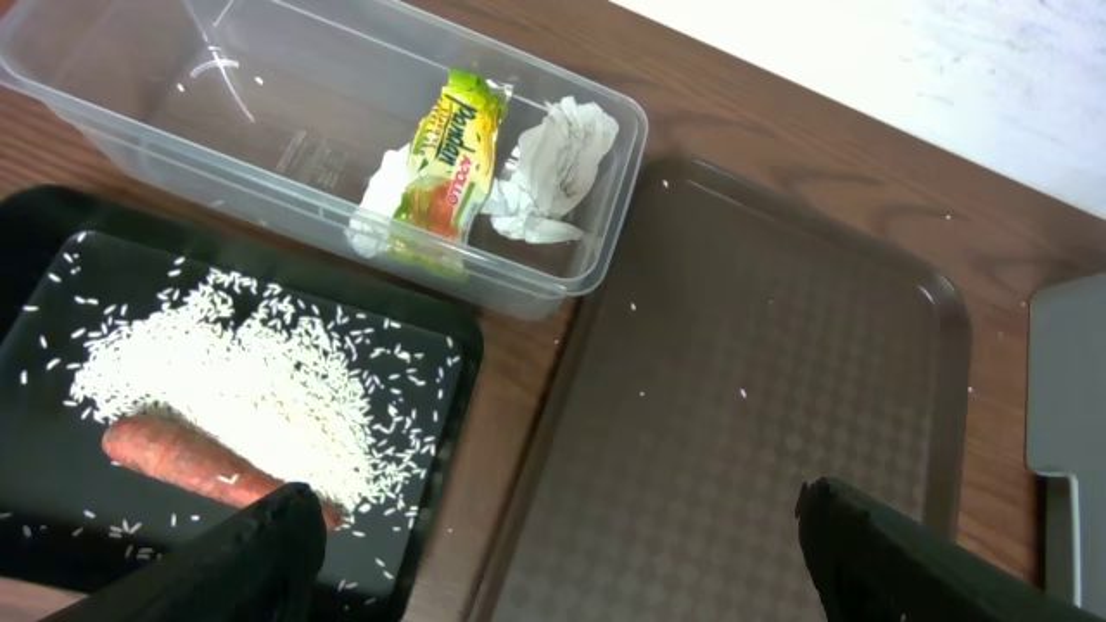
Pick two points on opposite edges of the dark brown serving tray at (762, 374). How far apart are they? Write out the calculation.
Physical span ≈ 30.5 cm
Edge pixels: (557, 380), (954, 525)
Span in the image = √((954 − 557)² + (525 − 380)²) = 423 px
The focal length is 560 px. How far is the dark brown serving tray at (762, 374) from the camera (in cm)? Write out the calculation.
Distance from the camera = focal length × physical span / span in the image = 560 × 30.5 / 423 = 40.4 cm
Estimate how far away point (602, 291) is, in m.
0.398
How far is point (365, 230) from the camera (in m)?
0.298
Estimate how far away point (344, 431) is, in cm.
33.8
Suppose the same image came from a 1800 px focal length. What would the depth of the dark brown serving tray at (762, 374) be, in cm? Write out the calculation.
Distance from the camera = focal length × physical span / span in the image = 1800 × 30.5 / 423 = 129.8 cm
